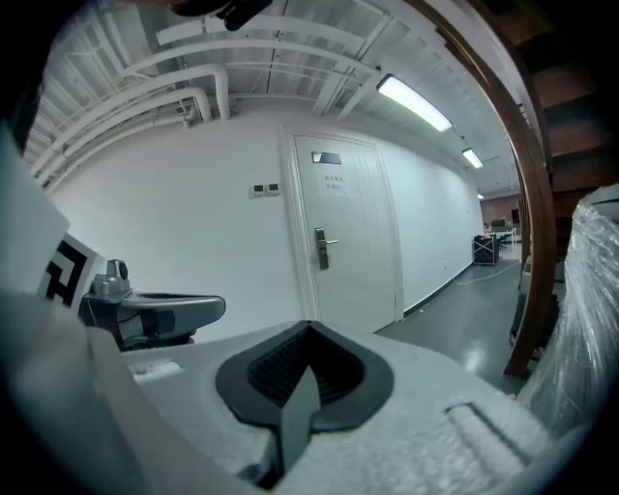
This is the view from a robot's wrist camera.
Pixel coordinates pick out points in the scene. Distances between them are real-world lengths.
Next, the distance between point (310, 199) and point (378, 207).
approx. 0.68 metres
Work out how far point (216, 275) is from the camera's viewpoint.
approx. 0.88 metres
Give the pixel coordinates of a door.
(360, 261)
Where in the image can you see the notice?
(334, 181)
